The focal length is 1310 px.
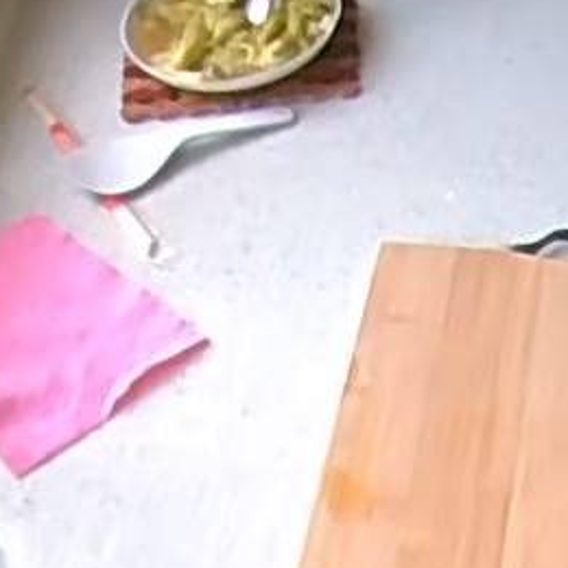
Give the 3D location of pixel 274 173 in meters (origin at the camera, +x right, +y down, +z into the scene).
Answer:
(-0.007, -0.080, 0.954)

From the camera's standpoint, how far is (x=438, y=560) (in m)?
0.70

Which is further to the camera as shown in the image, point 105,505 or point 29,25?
point 29,25

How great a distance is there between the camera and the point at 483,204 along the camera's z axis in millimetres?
916

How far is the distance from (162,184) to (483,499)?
1.173 ft

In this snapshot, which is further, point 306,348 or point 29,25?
point 29,25

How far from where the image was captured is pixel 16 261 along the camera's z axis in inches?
36.84

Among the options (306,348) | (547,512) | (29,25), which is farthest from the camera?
(29,25)

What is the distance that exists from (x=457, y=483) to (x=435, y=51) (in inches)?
16.68

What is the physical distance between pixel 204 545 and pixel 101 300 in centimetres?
20.7

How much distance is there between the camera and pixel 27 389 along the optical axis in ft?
2.76

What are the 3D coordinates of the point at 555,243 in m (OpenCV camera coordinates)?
(0.182, -0.027, 0.864)

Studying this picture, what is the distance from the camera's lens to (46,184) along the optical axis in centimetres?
97.8

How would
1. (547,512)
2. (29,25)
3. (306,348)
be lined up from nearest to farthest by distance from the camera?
(547,512) → (306,348) → (29,25)

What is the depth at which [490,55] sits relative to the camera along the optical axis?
104.3cm

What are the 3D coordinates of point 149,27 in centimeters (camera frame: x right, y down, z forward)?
(-10.8, -20.7, 105.7)

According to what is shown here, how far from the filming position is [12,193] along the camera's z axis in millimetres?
982

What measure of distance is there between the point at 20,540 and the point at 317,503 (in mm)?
169

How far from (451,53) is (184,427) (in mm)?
405

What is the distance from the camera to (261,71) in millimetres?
979

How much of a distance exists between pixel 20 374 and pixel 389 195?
280 mm

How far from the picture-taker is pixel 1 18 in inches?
42.33

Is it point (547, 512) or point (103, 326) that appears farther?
point (103, 326)
